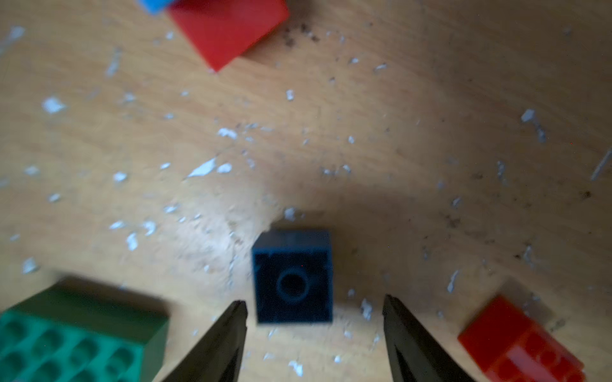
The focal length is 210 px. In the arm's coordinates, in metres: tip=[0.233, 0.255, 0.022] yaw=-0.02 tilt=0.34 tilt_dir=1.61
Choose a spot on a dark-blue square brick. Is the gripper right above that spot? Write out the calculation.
Dark-blue square brick: pixel (293, 276)
Where the gripper would land: (310, 311)
Error right in the picture ≈ -0.008 m
Error up in the picture ≈ 0.016 m
Picture right, in the arm's axes = (cos(yaw), sin(yaw)) = (cos(-0.02), sin(-0.02)) = (1.000, -0.020)
Picture up, in the arm's axes = (-sin(yaw), cos(yaw)) = (0.020, 1.000)
Move = error right × picture right + error up × picture up = -0.008 × (1.000, -0.020) + 0.016 × (0.020, 1.000) = (-0.008, 0.016) m
New position = tip + move = (0.233, 0.255) + (-0.008, 0.016) = (0.225, 0.271) m
Distance to move = √((-0.008)² + 0.016²) = 0.018 m
Lined up (within 0.02 m)? 0.018 < 0.02, so yes
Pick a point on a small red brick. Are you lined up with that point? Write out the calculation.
Small red brick: pixel (520, 343)
Where the gripper would land: (310, 311)
Error right in the picture ≈ 0.090 m
Error up in the picture ≈ -0.009 m
Picture right, in the arm's axes = (cos(yaw), sin(yaw)) = (cos(-0.02), sin(-0.02)) = (1.000, -0.020)
Picture up, in the arm's axes = (-sin(yaw), cos(yaw)) = (0.020, 1.000)
Move = error right × picture right + error up × picture up = 0.090 × (1.000, -0.020) + (-0.009) × (0.020, 1.000) = (0.090, -0.011) m
New position = tip + move = (0.233, 0.255) + (0.090, -0.011) = (0.323, 0.244) m
Distance to move = √(0.090² + (-0.011)²) = 0.091 m
Lined up (within 0.02 m)? 0.091 ≥ 0.02, so no
